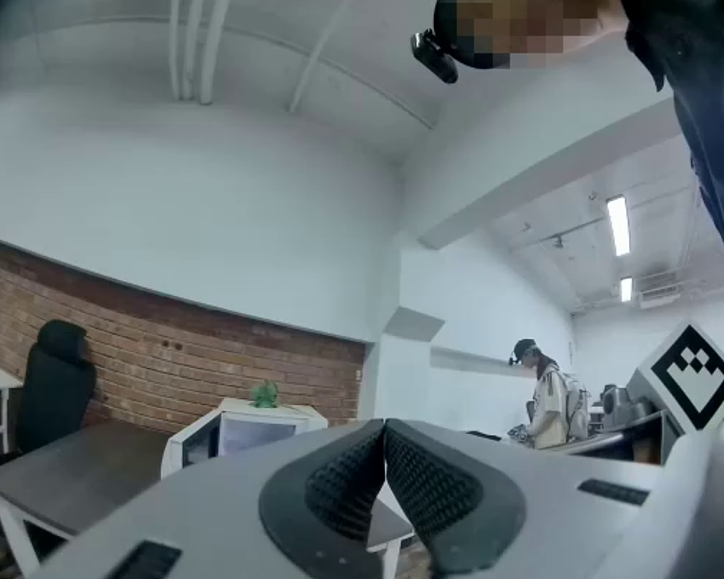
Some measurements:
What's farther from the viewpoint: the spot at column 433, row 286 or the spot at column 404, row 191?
Farther: the spot at column 404, row 191
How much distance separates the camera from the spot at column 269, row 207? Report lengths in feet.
Somewhere near 4.0 ft.
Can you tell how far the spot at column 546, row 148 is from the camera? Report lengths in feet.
The camera is 2.4 ft from the spot at column 546, row 148.
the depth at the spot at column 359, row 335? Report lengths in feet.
That's 4.1 ft.
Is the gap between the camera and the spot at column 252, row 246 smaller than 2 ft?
no
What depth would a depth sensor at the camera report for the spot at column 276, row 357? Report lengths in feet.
Estimated at 3.7 ft.
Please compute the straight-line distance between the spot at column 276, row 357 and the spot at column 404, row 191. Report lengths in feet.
I get 5.3 ft.
